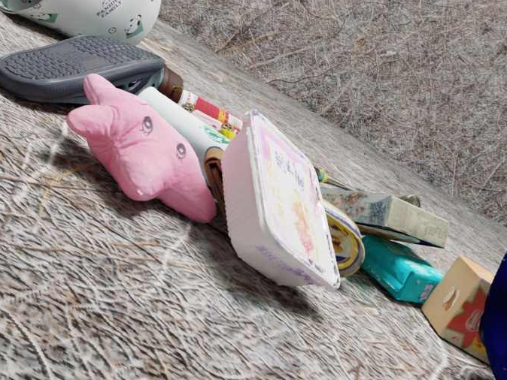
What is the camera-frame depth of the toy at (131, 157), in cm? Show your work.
Edges: (84, 83), (215, 215)
Real size across the view ~ 19.1 cm
Size in pixels = sqrt((215 - 84)**2 + (215 - 83)**2) = 186 px
Focal length ~ 690 px
Distance from the camera = focal length * real size / size in pixels = 690 * 19.1 / 186 = 70.9 cm
